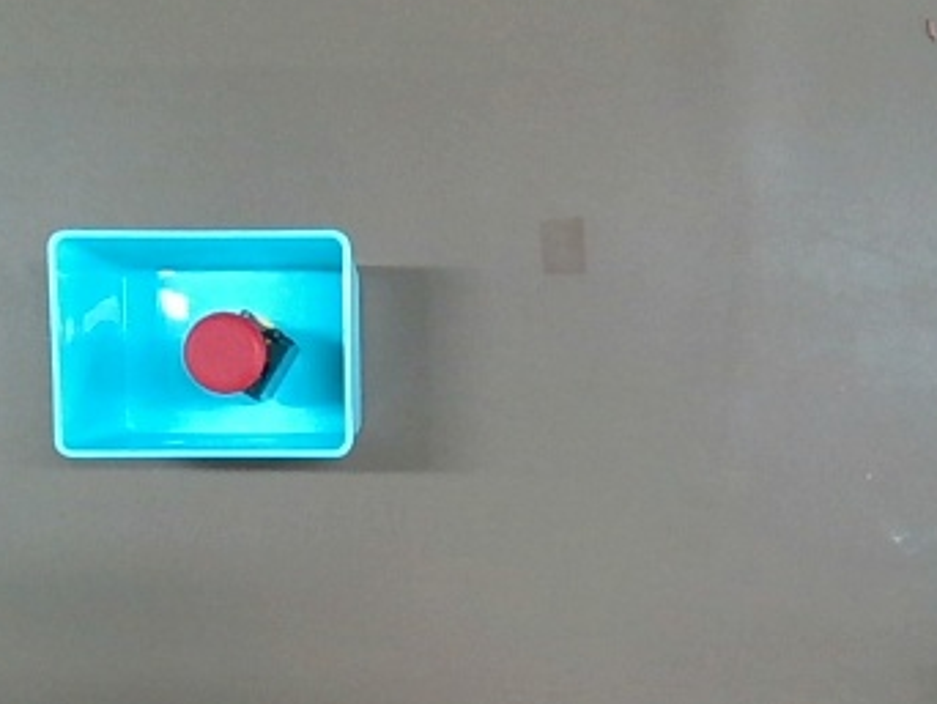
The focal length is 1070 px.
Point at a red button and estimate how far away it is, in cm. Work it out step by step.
Position in the image: (226, 343)
Edges: (184, 353), (267, 353)
Apparent size = 267 - 184 = 83 px
True size ≈ 3.8 cm
Distance from the camera = focal length * true size / apparent size = 1070 * 3.8 / 83 = 49.0 cm
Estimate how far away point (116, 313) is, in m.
0.56
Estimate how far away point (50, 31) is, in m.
0.56
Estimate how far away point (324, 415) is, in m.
0.58
